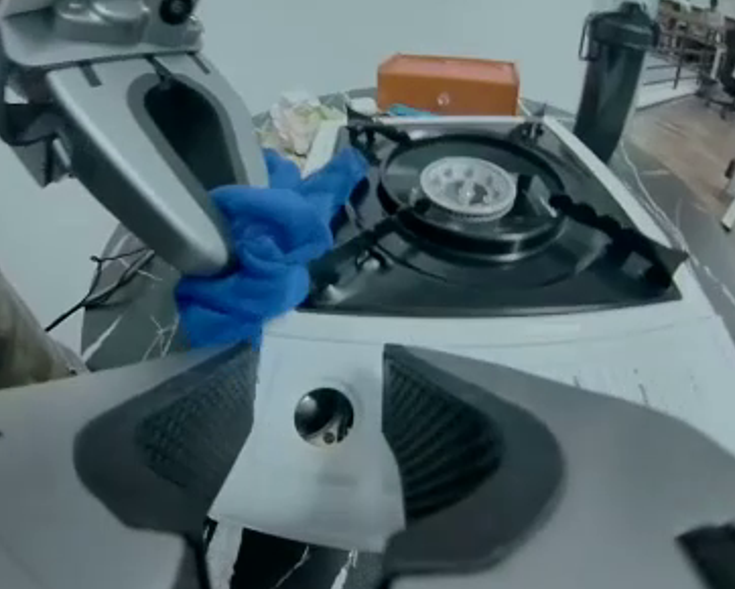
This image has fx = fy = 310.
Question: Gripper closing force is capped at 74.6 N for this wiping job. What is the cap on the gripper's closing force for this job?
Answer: The closing force is capped at 74.6 N.

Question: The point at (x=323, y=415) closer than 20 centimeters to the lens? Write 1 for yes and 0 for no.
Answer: 1

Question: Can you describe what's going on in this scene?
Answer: A robot gripper is holding a bunched-up blue cloth against the side of a portable gas stove on a dark, marbled table. Another pair of gripper jaws frames the bottom of the view. An orange box and a dark bottle stand behind the stove, with part of a room visible beyond.

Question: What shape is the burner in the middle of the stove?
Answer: The burner is round.

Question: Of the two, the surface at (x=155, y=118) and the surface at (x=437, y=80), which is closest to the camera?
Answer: The surface at (x=155, y=118).

